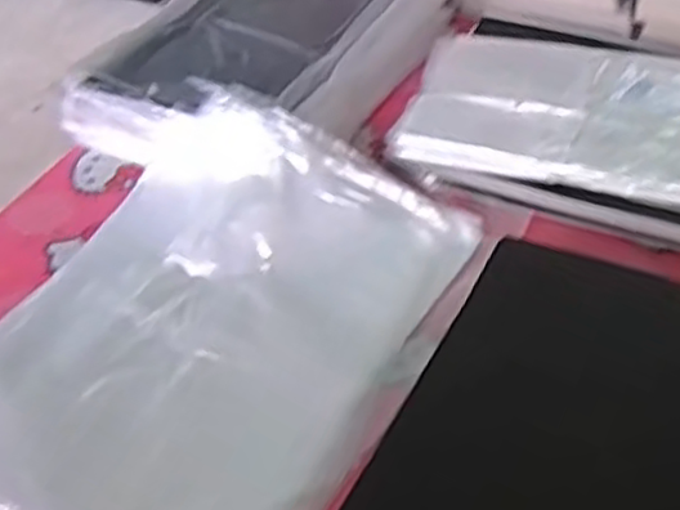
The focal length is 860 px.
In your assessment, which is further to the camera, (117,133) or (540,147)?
(117,133)

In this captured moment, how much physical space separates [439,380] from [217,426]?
186mm

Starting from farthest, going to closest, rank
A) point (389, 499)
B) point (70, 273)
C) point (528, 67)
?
point (528, 67), point (70, 273), point (389, 499)

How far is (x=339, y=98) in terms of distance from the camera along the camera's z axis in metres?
0.956

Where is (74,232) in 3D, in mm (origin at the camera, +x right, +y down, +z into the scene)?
(-279, -25, 917)

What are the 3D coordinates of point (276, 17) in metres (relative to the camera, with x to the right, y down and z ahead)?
(-0.078, -0.291, 1.045)

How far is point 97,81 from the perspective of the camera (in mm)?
956

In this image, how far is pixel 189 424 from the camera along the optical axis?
0.701 meters

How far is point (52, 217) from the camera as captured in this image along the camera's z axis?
92.0cm

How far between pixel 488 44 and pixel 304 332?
1.467ft

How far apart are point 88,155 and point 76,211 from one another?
0.293ft

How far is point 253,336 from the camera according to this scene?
0.771 metres

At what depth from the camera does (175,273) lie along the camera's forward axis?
830 millimetres

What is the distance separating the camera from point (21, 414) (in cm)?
72.1

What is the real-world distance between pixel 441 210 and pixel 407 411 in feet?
0.909

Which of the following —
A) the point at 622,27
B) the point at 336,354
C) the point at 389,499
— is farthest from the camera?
the point at 622,27

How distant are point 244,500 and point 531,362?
234 millimetres

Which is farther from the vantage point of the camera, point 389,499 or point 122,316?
point 122,316

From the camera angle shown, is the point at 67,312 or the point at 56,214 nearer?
the point at 67,312

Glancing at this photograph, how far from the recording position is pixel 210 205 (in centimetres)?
86.6

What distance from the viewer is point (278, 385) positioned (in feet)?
2.383

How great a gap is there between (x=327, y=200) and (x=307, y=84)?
0.546 ft

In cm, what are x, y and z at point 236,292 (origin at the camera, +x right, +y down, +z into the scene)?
(-9.6, 3.5, 80.8)
